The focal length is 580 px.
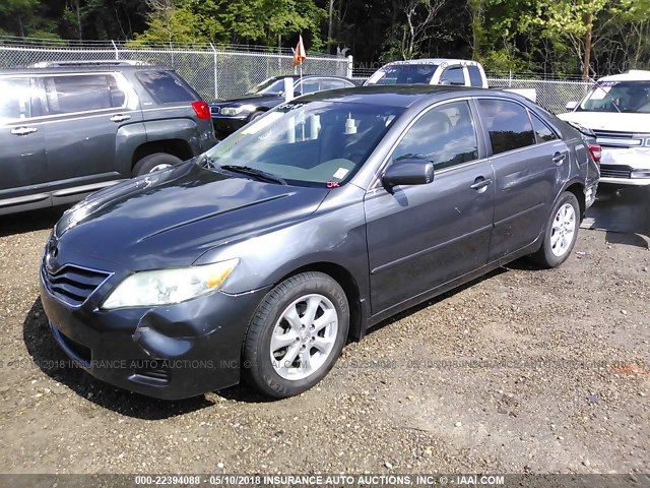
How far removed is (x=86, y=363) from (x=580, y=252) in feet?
16.1

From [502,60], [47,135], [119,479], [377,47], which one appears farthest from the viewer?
[377,47]

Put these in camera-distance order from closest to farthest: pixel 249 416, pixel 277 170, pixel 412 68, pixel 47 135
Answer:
1. pixel 249 416
2. pixel 277 170
3. pixel 47 135
4. pixel 412 68

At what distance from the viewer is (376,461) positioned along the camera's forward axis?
279 cm

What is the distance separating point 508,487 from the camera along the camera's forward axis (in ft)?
8.71

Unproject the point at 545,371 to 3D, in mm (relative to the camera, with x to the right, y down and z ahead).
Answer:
(1385, 799, 3639)

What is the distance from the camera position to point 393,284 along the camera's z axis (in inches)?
146

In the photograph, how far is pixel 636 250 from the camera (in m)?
6.09

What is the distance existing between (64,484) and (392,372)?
1.88 m

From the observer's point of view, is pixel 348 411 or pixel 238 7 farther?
pixel 238 7

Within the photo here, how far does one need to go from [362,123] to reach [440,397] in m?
1.87

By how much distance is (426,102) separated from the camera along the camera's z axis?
4090 millimetres

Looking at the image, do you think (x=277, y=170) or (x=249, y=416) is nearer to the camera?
(x=249, y=416)

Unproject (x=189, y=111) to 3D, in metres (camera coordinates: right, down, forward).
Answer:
(-1.74, -1.70, 7.45)

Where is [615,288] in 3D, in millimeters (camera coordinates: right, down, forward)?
(2528, 384, 5043)

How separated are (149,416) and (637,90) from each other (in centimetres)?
914

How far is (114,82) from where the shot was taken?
690 cm

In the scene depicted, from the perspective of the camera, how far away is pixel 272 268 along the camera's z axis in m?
3.03

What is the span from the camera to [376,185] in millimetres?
3605

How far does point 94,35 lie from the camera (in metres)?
39.8

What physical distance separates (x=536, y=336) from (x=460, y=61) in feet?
29.7

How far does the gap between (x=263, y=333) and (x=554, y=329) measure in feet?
7.60

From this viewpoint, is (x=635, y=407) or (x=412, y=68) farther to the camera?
(x=412, y=68)
